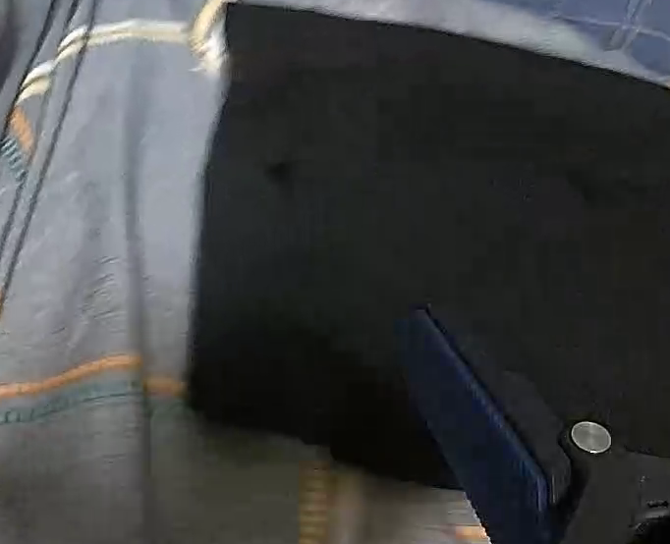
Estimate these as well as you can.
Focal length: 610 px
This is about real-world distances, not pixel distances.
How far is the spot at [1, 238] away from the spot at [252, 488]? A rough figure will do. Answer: Around 13 centimeters
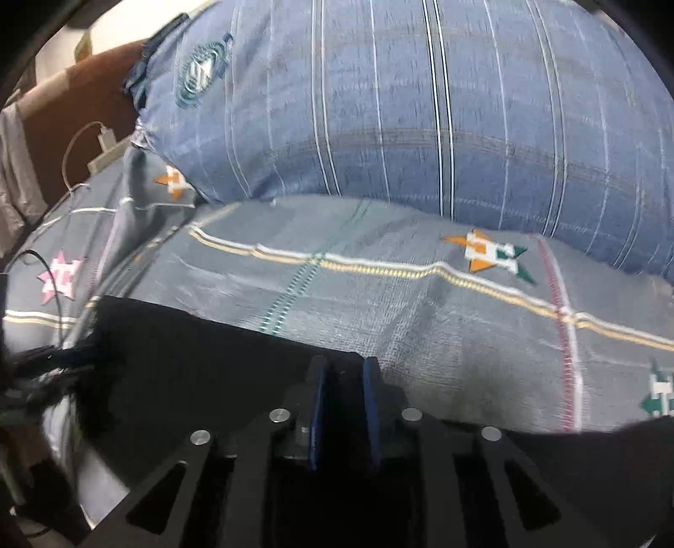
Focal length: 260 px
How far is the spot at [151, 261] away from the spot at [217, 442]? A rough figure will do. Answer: Around 35 centimeters
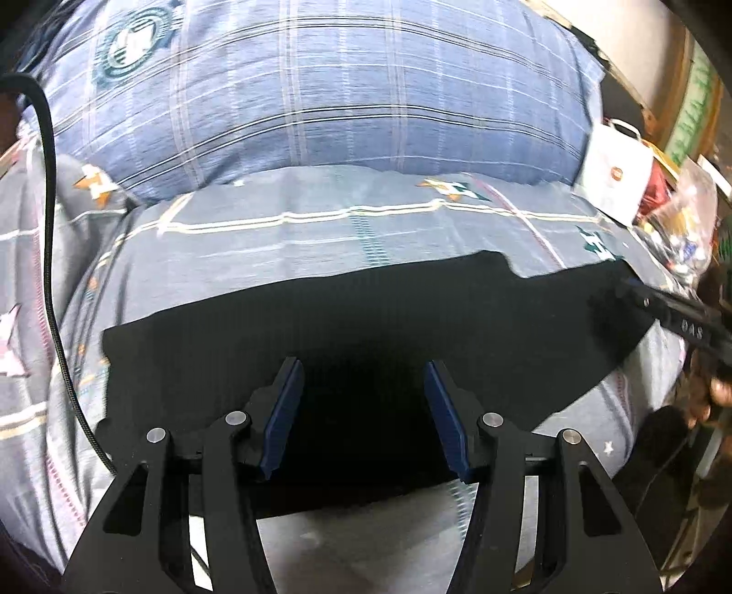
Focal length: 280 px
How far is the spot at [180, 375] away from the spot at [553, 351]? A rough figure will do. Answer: Around 25 centimeters
